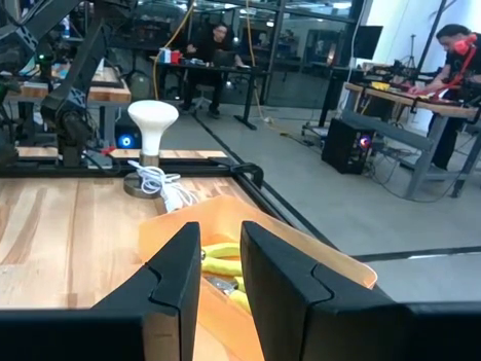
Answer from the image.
gap fingertips the orange bin at <220, 212>	44.1 centimeters
